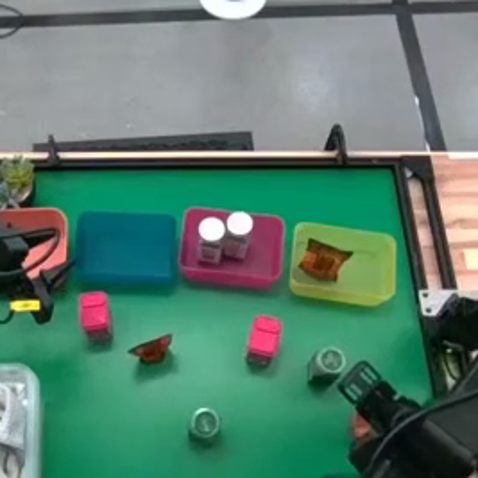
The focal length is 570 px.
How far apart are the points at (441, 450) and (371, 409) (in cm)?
19.1
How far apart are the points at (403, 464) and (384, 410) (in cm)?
13.4
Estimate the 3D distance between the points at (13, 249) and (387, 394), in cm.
53.9
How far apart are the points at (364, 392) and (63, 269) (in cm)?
45.7
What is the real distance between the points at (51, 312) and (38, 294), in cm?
3.1
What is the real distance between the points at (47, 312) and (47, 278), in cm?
5.0
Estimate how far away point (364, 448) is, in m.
0.74
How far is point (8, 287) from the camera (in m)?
0.81
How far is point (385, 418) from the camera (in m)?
0.74
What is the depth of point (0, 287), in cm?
79.7
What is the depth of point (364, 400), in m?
0.76
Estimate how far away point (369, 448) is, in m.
0.74
